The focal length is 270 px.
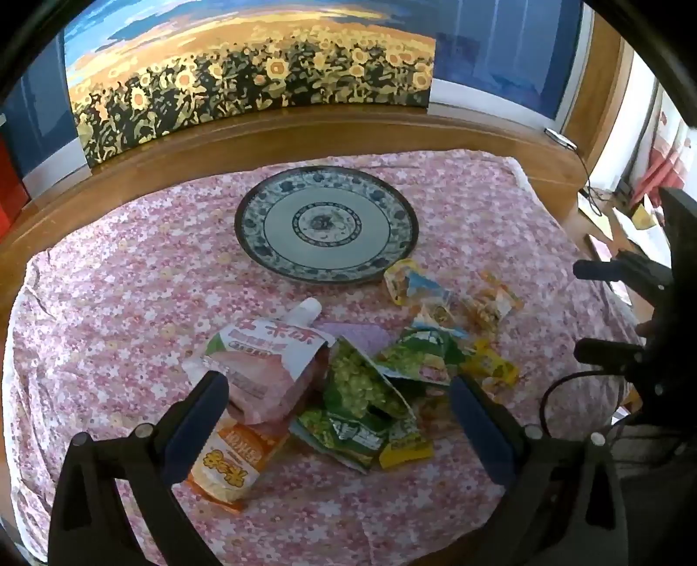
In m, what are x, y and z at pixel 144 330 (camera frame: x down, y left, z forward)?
(0.028, 0.162, 0.180)

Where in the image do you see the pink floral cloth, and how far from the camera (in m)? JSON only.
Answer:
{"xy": [109, 305], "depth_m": 0.190}

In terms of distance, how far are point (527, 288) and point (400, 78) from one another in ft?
1.030

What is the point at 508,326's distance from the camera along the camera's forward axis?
202mm

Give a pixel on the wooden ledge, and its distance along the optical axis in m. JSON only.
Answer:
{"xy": [305, 131], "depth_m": 0.266}

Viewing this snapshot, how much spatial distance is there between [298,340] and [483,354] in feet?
0.431

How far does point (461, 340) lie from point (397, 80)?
0.340m

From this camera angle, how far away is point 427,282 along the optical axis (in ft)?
0.665

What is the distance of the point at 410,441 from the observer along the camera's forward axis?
13.7 cm

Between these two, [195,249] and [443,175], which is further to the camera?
[443,175]

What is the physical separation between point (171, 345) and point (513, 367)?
0.856 ft

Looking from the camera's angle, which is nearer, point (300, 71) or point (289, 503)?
point (289, 503)

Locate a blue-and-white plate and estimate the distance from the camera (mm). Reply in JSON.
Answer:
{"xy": [327, 192], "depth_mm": 286}

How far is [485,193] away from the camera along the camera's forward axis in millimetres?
318

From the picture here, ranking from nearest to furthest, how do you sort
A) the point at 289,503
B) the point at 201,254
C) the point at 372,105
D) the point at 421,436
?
the point at 289,503 < the point at 421,436 < the point at 201,254 < the point at 372,105

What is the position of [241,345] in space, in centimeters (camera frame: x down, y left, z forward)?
(2.8, 5.5, 14.5)

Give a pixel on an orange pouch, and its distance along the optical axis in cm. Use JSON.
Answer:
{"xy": [231, 466], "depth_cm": 11.5}

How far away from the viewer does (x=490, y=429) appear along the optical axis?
2.61 inches

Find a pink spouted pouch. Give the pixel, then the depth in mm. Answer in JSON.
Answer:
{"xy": [266, 362], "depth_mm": 138}

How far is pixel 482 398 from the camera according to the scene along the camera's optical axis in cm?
7.7

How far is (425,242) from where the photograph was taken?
253mm

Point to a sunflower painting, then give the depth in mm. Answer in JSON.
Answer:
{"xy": [253, 83], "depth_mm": 230}

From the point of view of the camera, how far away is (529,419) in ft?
0.498
